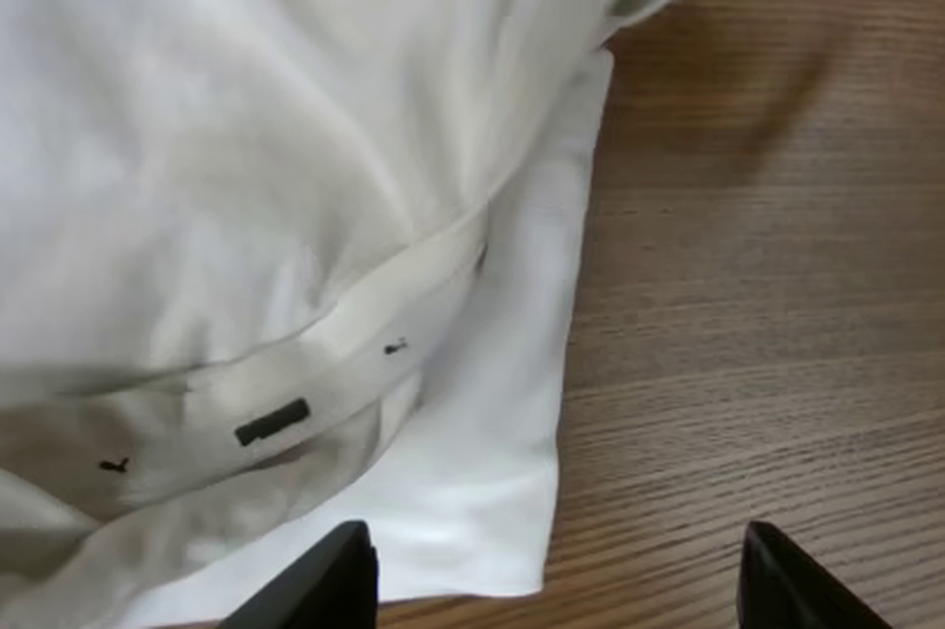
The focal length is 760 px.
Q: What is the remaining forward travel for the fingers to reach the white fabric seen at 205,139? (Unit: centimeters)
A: It's 10.2 cm.
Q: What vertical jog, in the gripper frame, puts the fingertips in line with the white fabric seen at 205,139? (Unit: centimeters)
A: It's 2.6 cm up.
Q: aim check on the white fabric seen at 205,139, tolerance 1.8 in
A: no
